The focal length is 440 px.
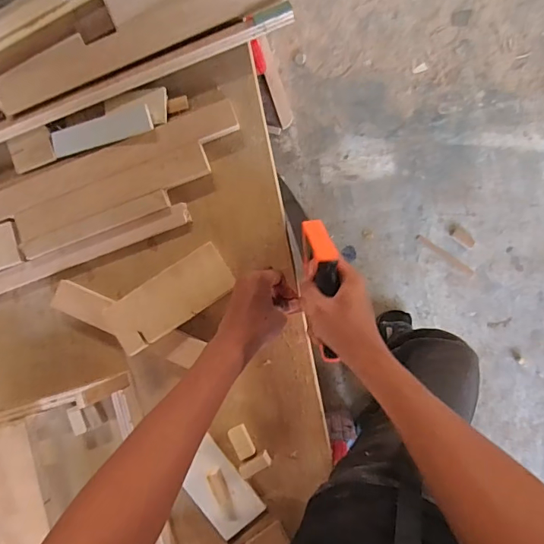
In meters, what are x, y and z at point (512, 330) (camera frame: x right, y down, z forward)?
(0.696, 0.168, 1.262)

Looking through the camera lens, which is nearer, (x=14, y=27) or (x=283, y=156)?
(x=14, y=27)

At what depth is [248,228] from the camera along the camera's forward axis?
1.932ft

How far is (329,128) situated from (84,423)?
3.589ft

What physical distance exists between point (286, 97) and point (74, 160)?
0.921 metres

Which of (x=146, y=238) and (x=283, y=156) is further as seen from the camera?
(x=283, y=156)

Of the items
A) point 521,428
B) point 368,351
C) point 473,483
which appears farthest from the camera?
point 521,428

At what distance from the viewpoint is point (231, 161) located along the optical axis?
58.8 cm

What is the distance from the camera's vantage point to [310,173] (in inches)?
53.62

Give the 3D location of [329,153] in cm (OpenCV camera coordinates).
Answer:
(17.7, -36.8, 134.8)

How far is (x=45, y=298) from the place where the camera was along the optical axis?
0.617 meters

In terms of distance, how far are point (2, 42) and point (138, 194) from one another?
28.0 cm

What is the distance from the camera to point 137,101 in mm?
586

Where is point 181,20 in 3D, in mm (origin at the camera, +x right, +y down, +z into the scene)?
(-122, -338, 587)

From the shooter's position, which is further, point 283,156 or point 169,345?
point 283,156

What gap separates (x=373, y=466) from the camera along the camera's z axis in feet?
1.680

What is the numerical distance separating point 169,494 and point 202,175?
1.266 feet

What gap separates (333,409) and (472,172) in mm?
814

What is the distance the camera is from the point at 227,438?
575 mm

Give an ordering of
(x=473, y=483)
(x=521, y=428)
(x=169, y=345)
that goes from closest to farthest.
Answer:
(x=473, y=483) < (x=169, y=345) < (x=521, y=428)

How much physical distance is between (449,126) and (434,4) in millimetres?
371

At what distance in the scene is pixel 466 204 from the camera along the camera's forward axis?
1296mm

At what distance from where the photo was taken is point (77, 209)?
60.0 centimetres
